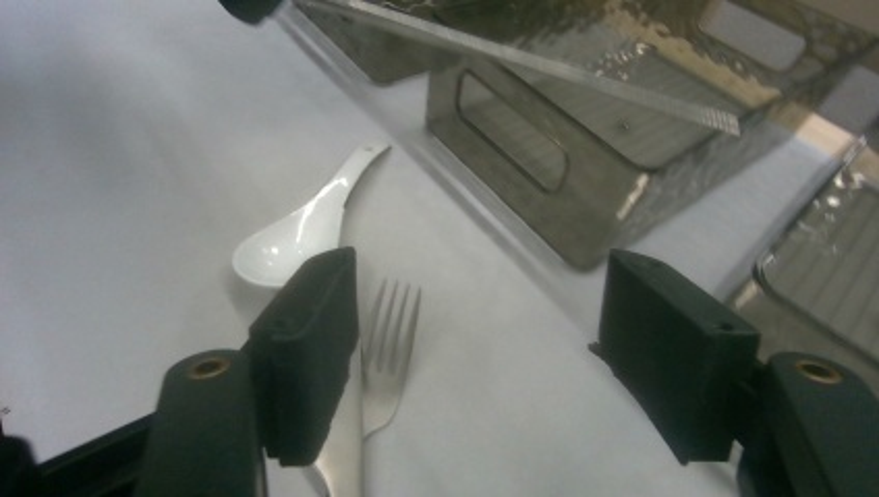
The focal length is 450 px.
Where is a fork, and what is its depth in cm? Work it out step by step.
Location: (388, 332)
Opposite edges: (370, 433), (399, 282)
Apparent size = sqrt((399 - 370)^2 + (433 - 282)^2) = 154 px
Real size: about 7.3 cm
Distance from the camera = focal length * real size / apparent size = 450 * 7.3 / 154 = 21.3 cm
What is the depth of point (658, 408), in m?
0.079
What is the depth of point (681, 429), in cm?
7.3
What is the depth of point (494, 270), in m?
0.239
